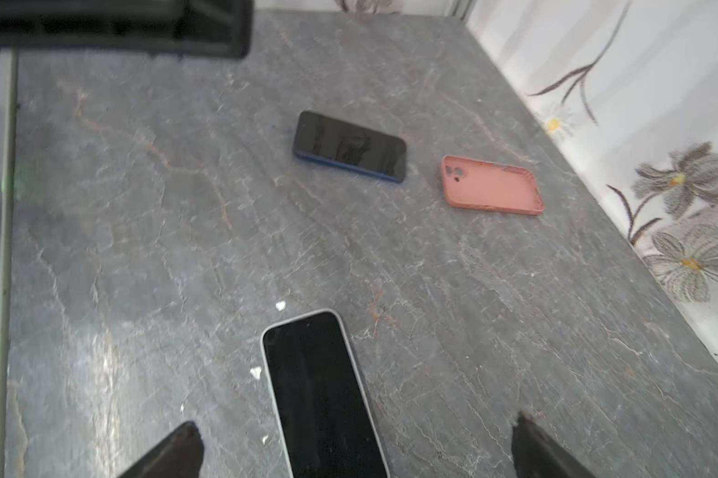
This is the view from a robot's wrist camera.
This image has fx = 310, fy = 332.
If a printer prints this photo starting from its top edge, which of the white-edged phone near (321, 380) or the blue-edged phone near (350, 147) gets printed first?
the blue-edged phone
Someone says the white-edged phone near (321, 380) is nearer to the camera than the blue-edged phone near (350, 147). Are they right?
yes
